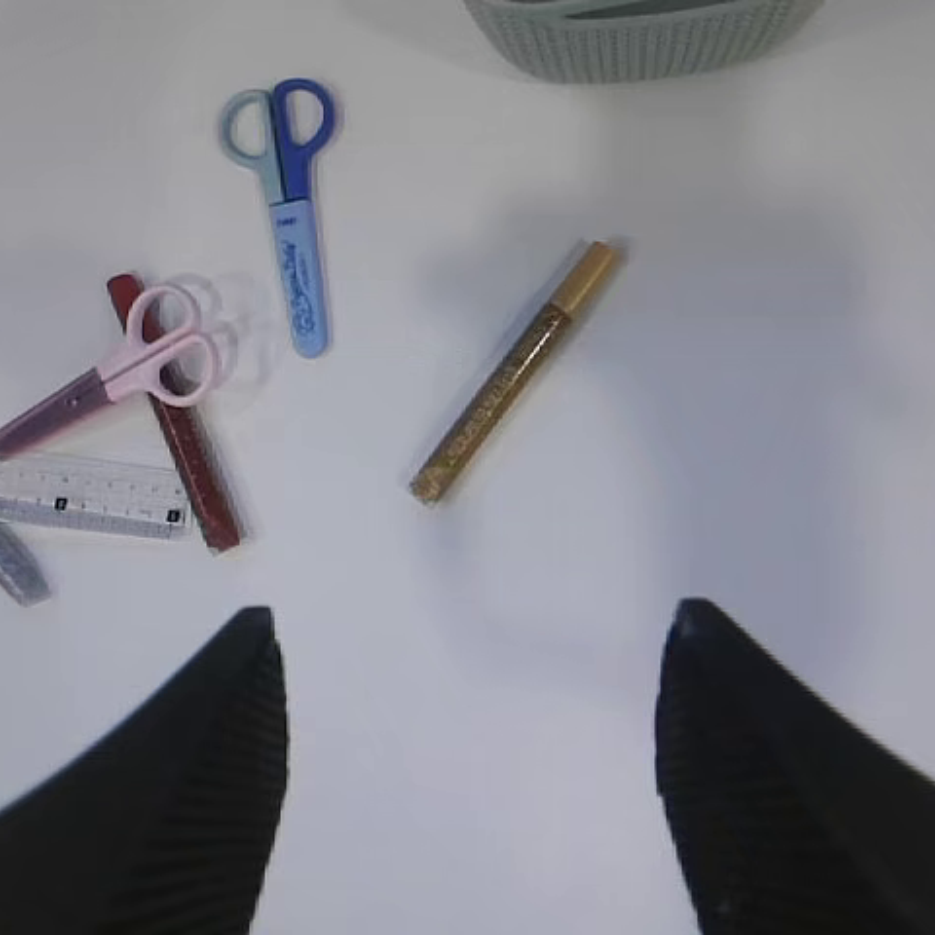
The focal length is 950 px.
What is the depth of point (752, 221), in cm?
39.2
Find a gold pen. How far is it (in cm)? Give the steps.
Position in the image: (556, 320)
Endpoints: (418, 499), (609, 248)
Apparent span = sqrt((609 - 418)^2 + (499 - 248)^2) = 315 px
True span ≈ 13.0 cm
Depth = focal length * true span / apparent span = 950 * 13.0 / 315 = 39.2 cm
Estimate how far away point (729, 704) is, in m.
0.09
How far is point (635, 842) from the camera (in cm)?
38.1
